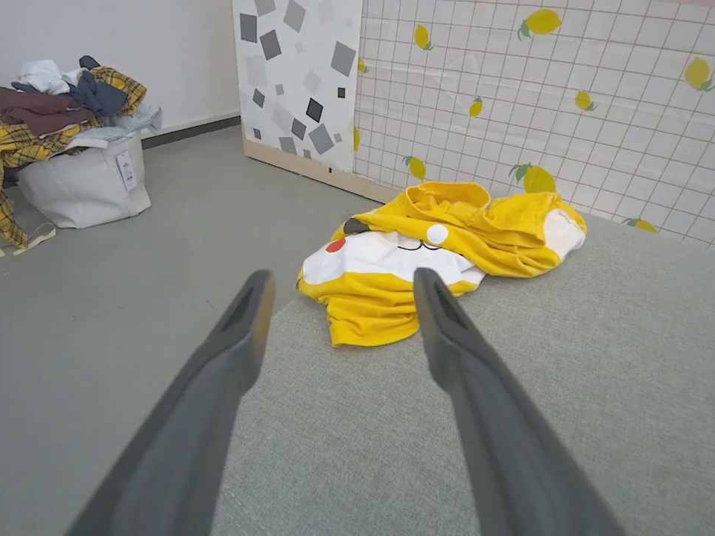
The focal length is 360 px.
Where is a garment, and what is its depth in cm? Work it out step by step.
Location: (48, 112)
Edge pixels: (38, 135), (42, 93)
Span in the image = sqrt((42 - 38)^2 + (135 - 93)^2) = 42 px
Physical span: about 10.4 cm
Depth = focal length * physical span / span in the image = 360 * 10.4 / 42 = 89.1 cm
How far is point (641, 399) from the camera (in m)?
0.23
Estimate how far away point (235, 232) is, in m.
1.11
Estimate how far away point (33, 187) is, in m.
1.01
